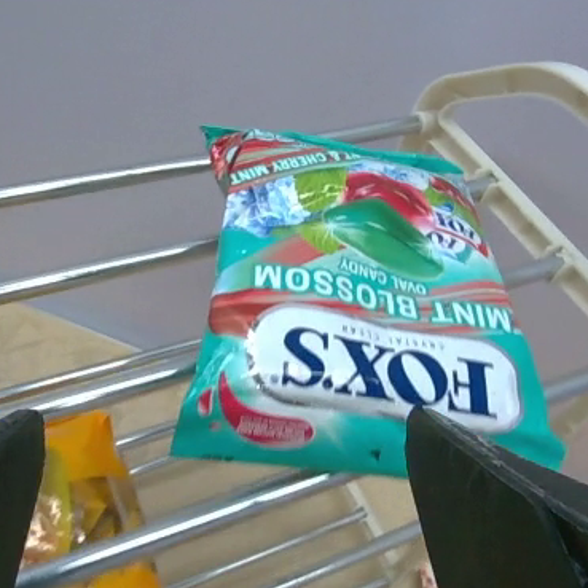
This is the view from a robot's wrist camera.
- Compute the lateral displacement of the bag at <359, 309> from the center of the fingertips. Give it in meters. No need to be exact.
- Right 0.05 m
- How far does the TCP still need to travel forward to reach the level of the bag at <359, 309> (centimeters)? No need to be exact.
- 6 cm
